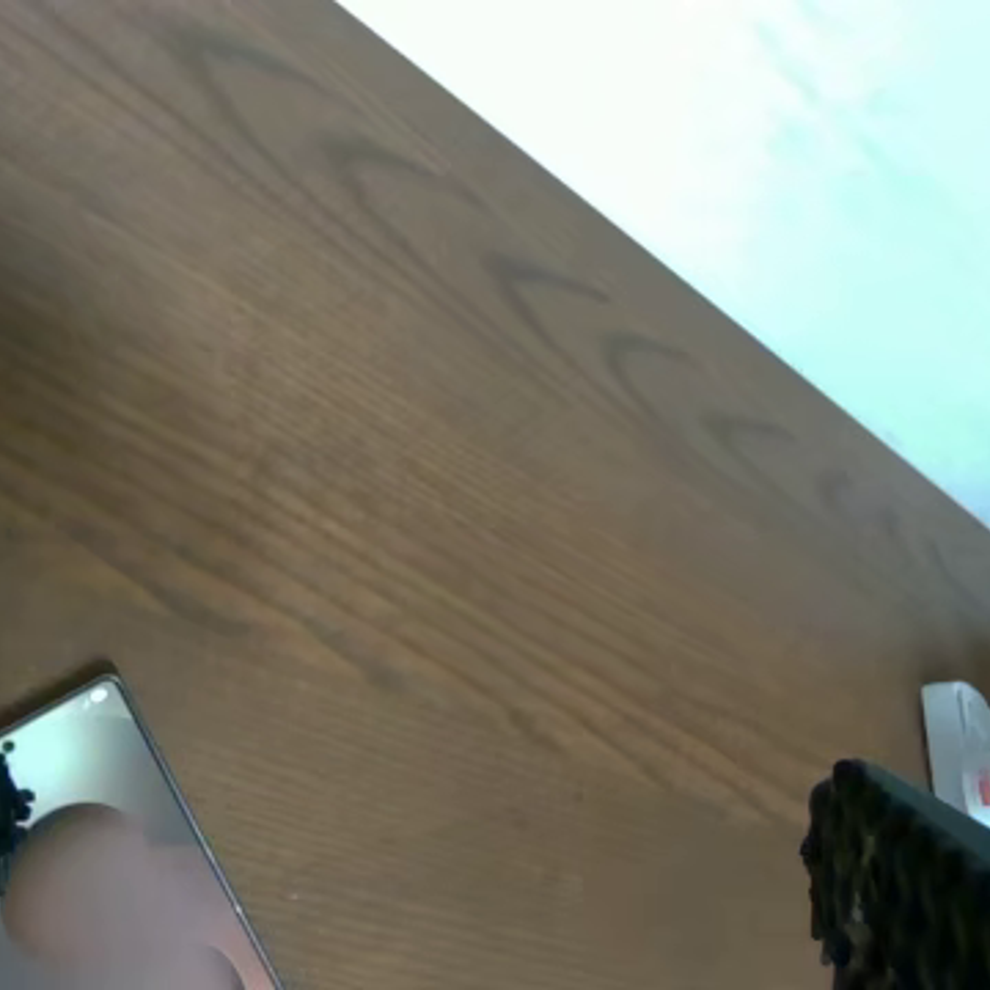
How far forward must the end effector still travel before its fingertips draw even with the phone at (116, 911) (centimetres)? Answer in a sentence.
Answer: Moving straight along its axis, the tool tip reaches the level of the phone at (116, 911) after 11 centimetres.
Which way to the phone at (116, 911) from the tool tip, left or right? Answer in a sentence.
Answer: To line up with the phone at (116, 911), the gripper must shift left.
